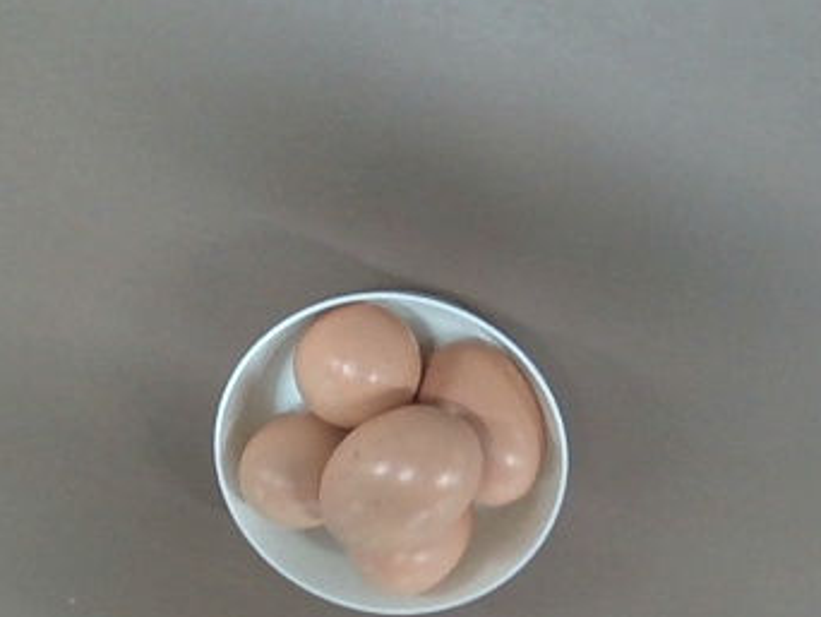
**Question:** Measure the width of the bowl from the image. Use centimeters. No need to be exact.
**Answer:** About 12 centimeters

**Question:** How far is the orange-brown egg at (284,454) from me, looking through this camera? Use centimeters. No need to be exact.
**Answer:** About 32 centimeters

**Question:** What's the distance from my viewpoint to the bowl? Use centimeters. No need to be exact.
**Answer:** About 32 centimeters

